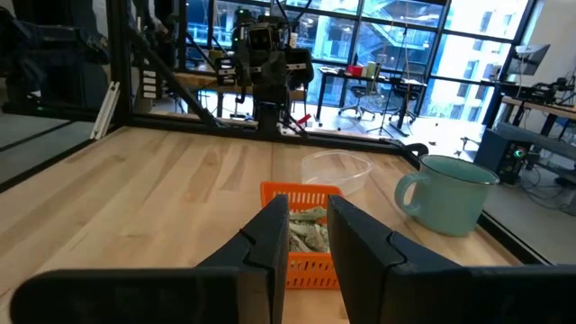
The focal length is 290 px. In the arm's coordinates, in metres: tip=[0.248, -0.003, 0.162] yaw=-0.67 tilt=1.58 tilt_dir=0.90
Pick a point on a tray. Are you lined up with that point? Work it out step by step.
Tray: pixel (304, 261)
Going straight down, the gripper lands: below the picture
Gap right in the picture ≈ 0.021 m
Gap up in the picture ≈ 0.138 m
Picture right, in the arm's axes = (cos(yaw), sin(yaw)) = (cos(-0.67), sin(-0.67)) = (0.784, -0.621)
Picture up, in the arm's axes = (-sin(yaw), cos(yaw)) = (0.621, 0.784)
Move = gap right * picture right + gap up * picture up = 0.021 * (0.784, -0.621) + 0.138 * (0.621, 0.784) = (0.102, 0.095) m
Target = tip + move = (0.248, -0.003) + (0.102, 0.095) = (0.350, 0.092) m
Length of the move = sqrt(0.102^2 + 0.095^2) = 0.139 m
Lined up (within 0.02 m)? 0.139 >= 0.02, so no
